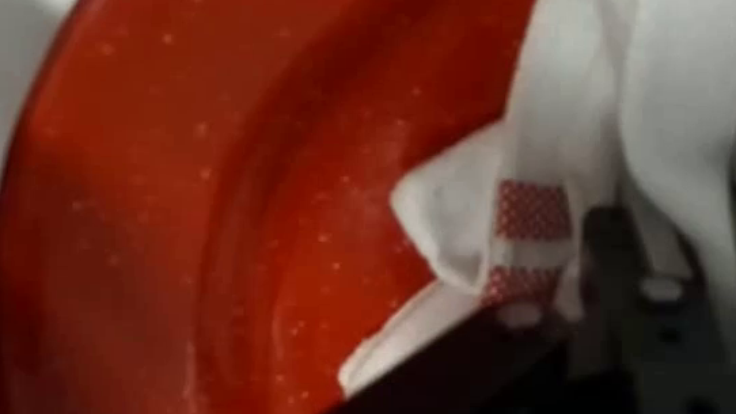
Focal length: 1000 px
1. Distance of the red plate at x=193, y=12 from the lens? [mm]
161
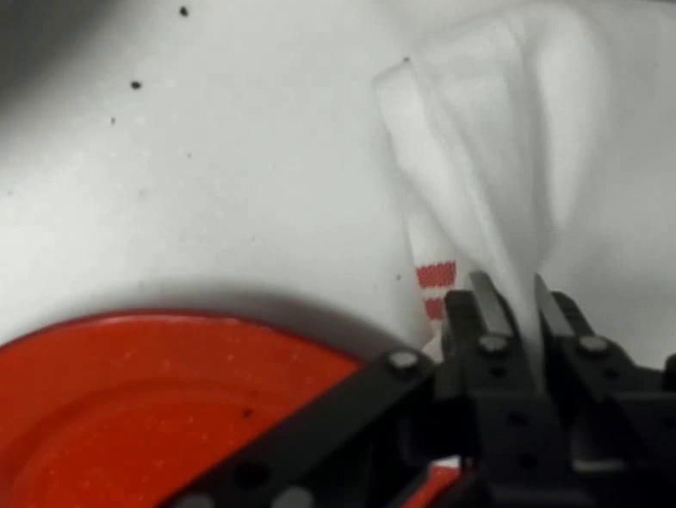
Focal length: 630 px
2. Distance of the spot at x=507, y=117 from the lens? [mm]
164
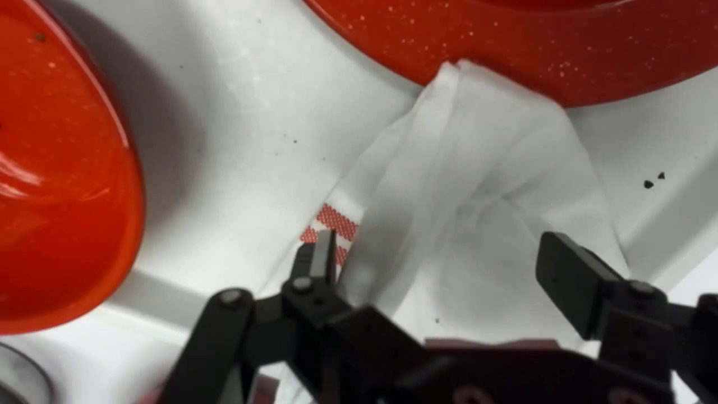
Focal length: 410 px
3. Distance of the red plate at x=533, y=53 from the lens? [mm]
161
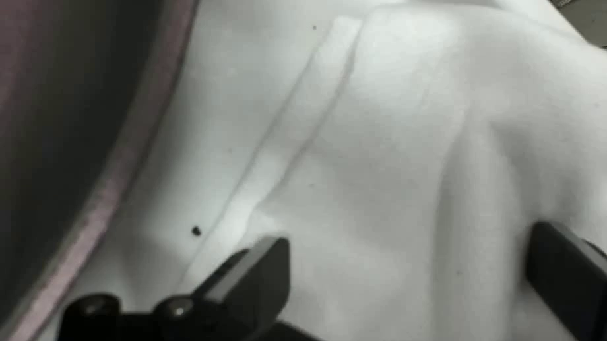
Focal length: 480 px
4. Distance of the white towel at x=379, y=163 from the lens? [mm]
157
